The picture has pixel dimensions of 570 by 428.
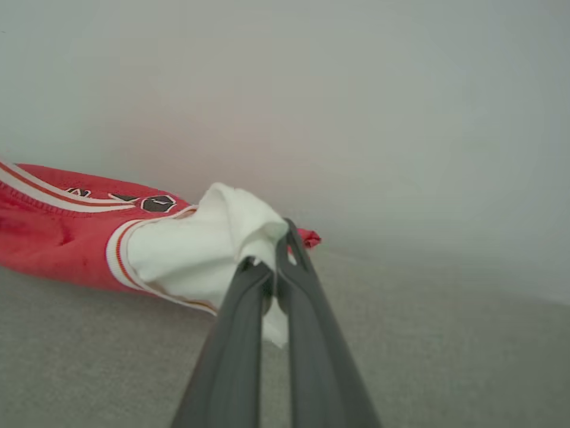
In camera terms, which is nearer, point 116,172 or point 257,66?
point 257,66

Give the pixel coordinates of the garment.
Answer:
(23, 232)

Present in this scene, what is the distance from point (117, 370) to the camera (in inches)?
7.28

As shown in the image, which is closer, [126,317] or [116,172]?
[126,317]

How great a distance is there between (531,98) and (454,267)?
248mm

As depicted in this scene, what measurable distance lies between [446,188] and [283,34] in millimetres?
265

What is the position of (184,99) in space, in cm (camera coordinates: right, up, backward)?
(-12.9, 14.7, -36.3)

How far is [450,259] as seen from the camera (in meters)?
0.435

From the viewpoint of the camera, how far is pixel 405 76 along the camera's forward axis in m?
0.302

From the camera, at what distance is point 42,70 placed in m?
0.375

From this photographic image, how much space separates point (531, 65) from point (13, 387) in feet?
1.615

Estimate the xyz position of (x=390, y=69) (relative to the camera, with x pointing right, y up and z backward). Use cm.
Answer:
(10.9, 14.9, -30.1)

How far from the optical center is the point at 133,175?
461 millimetres

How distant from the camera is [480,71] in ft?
0.938

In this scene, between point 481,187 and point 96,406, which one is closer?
point 96,406

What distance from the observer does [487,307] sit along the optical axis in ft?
0.891

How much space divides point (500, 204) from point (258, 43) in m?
0.348

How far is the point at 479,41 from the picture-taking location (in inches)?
10.68
